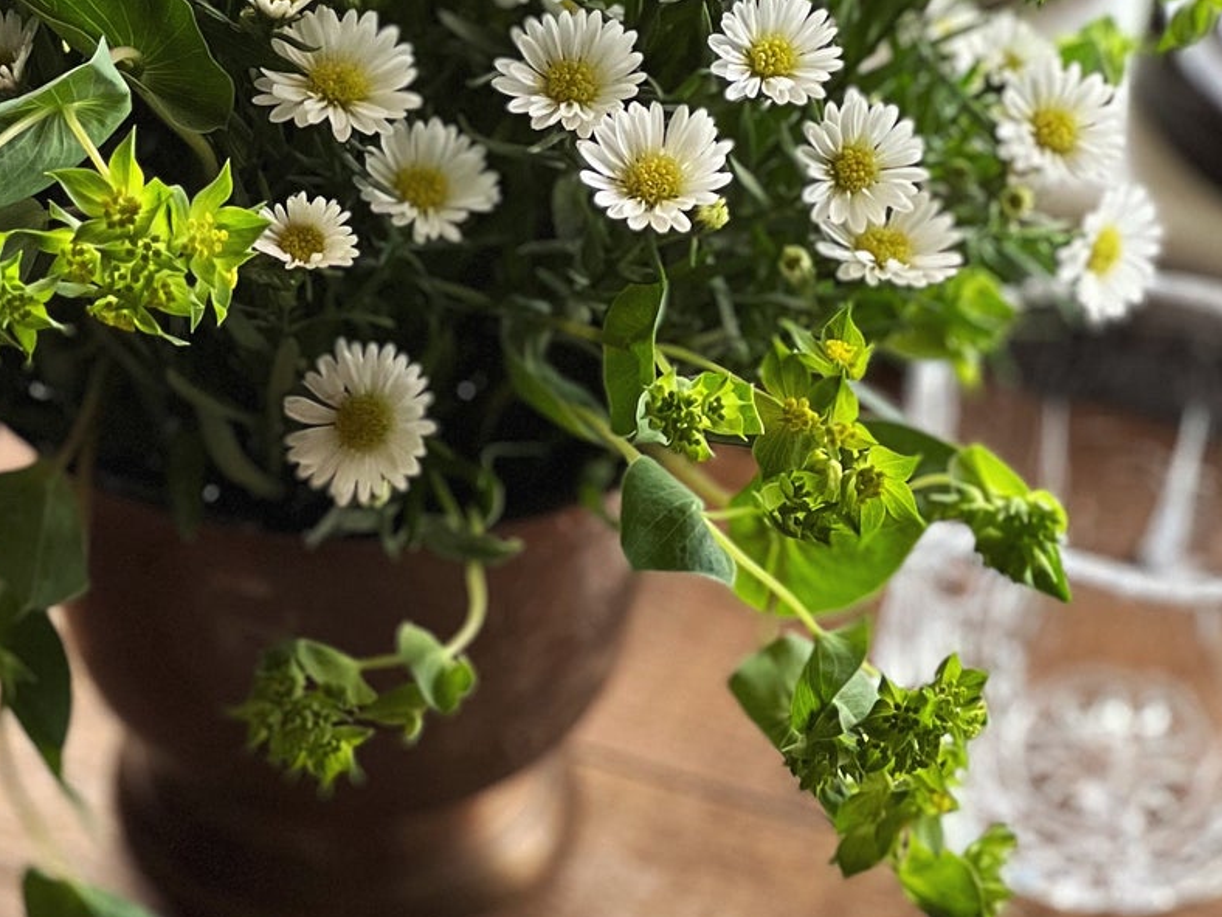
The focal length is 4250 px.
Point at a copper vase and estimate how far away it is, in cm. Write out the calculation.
Pixel: (411, 792)
Edge pixels: (100, 691), (566, 726)
Size in pixels = √((566 − 100)² + (726 − 691)²) = 467 px
Physical size ≈ 9.8 cm
Depth = focal length × physical size ÷ size in pixels = 4250 × 9.8 ÷ 467 = 89.2 cm
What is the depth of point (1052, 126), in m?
0.777
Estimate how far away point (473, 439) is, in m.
0.826
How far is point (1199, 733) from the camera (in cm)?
100.6
